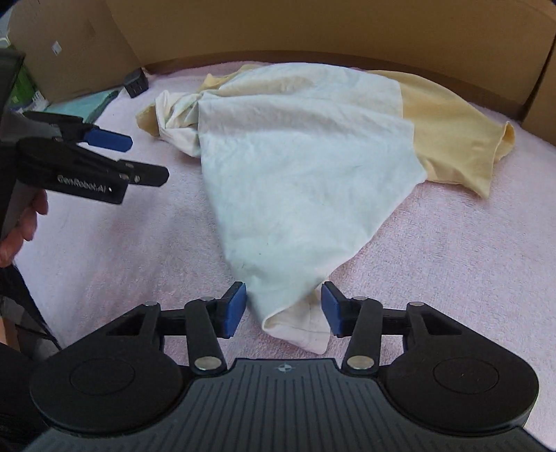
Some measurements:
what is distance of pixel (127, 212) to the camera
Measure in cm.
24.9 cm
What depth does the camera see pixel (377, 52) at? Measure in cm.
25.4 cm
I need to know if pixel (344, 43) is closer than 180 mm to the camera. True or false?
false
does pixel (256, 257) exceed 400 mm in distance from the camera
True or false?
false
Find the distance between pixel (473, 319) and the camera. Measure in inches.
5.6 in
